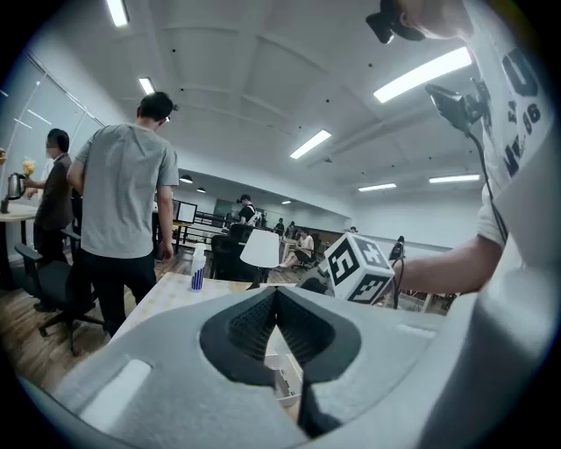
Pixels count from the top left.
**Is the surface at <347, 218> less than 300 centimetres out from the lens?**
no

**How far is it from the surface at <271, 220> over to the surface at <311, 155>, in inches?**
107.1 inches

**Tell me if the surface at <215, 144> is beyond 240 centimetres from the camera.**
yes

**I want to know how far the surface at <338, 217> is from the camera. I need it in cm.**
565.5 centimetres

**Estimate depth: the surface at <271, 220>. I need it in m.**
5.074 metres

